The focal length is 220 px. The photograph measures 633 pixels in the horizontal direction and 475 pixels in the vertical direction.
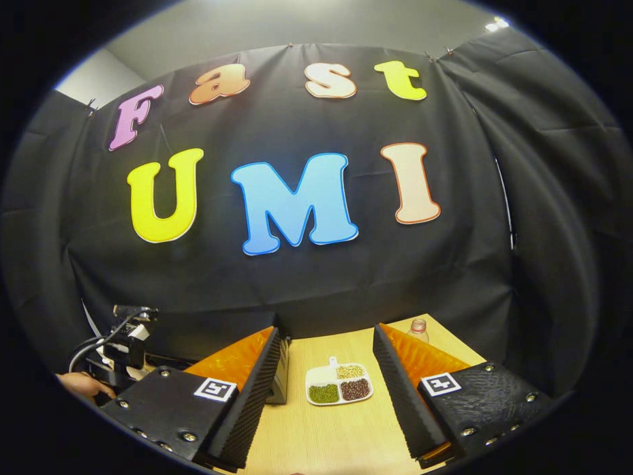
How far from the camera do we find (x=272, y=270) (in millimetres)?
619

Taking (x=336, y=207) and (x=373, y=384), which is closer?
(x=373, y=384)

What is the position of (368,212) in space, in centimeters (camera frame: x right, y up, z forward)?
(15.0, 8.3, 61.7)

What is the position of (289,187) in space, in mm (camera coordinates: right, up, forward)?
(-76, 157, 589)

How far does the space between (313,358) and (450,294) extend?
1.763ft

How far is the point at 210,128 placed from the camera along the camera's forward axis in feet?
1.78

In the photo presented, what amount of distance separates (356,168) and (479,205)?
47.1cm

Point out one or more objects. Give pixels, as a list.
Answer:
- oven (277, 381)
- water bottle (418, 327)

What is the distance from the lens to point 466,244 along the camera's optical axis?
0.64m

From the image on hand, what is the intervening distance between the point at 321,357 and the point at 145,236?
2.299ft

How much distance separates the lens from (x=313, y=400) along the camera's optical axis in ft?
1.18

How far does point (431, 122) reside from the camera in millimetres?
588

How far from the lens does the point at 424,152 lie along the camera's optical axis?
0.60 m

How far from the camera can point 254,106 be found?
55.0 centimetres

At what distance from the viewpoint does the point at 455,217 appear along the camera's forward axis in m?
0.63

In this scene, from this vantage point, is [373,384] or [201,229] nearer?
[373,384]

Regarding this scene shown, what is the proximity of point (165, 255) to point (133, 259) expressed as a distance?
153 mm
